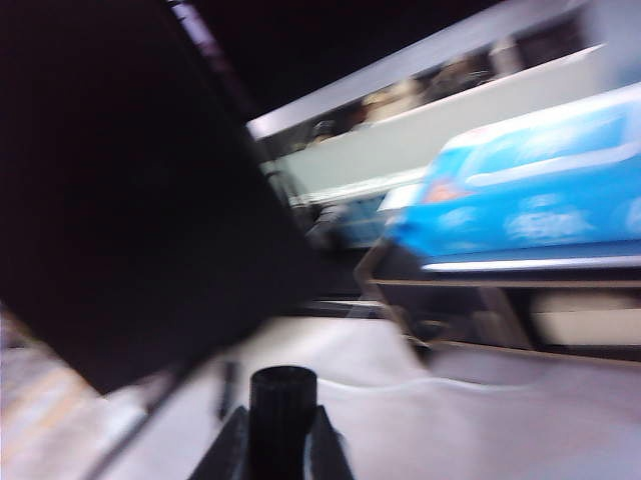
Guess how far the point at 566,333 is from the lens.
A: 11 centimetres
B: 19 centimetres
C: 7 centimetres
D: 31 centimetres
D: 31 centimetres
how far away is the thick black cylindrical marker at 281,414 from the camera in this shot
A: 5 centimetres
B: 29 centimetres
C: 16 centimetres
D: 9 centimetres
D: 9 centimetres
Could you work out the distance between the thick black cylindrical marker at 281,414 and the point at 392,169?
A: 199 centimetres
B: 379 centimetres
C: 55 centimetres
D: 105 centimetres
C: 55 centimetres
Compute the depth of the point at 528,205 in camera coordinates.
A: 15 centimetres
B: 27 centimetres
B: 27 centimetres
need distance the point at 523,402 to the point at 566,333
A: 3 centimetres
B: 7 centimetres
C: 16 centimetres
B: 7 centimetres
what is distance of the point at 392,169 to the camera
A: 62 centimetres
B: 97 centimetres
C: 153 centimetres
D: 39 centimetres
A: 62 centimetres
